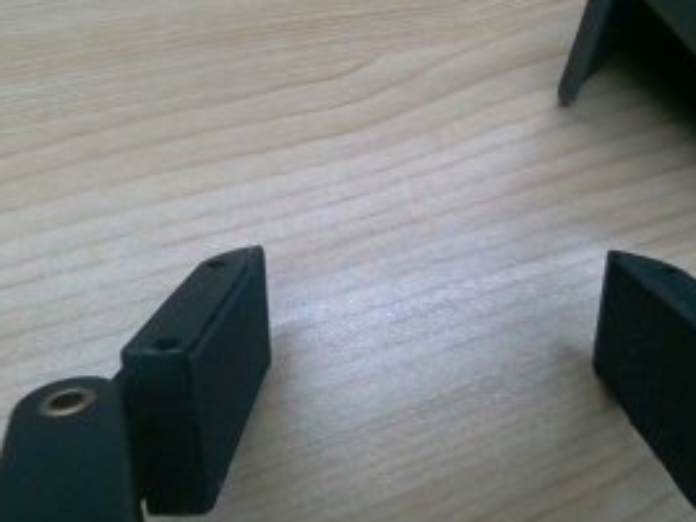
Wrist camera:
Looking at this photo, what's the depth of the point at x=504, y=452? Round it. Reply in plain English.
In camera coordinates, the point at x=504, y=452 has a depth of 0.10 meters.
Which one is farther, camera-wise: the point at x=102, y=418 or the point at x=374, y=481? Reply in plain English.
In this photo, of the point at x=102, y=418 and the point at x=374, y=481, the more distant one is the point at x=374, y=481.
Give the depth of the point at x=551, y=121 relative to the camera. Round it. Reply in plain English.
The camera is separated from the point at x=551, y=121 by 0.14 meters.
